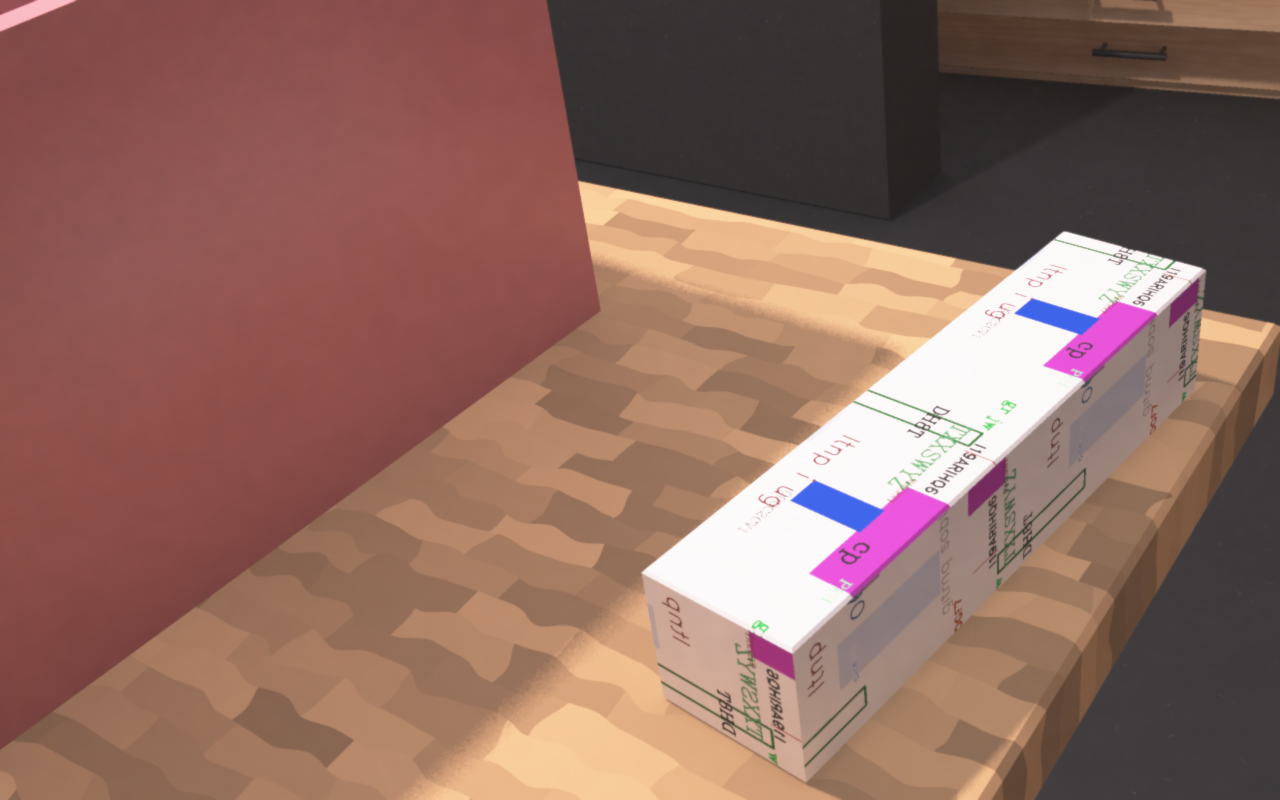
farther from camera (the spot at (564, 746) vs the spot at (687, 107)) ... the spot at (687, 107)
camera depth of the box near (920, 499) ... 353 mm
the spot at (421, 194) camera distance ... 447 mm
camera range to the spot at (354, 413) ... 451 mm
